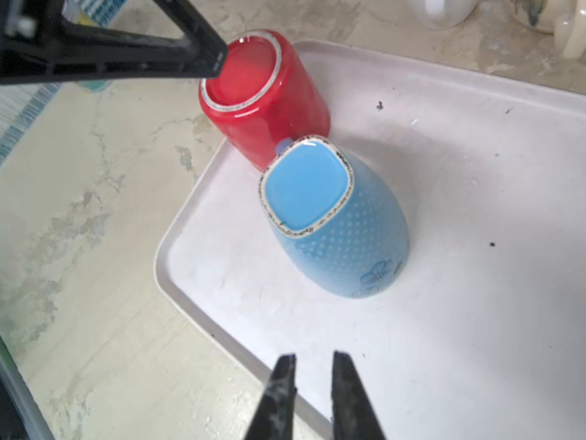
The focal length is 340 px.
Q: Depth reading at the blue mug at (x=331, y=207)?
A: 7.3 inches.
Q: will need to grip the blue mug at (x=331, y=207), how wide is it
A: 2.7 inches.
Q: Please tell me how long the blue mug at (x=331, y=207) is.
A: 4.4 inches.
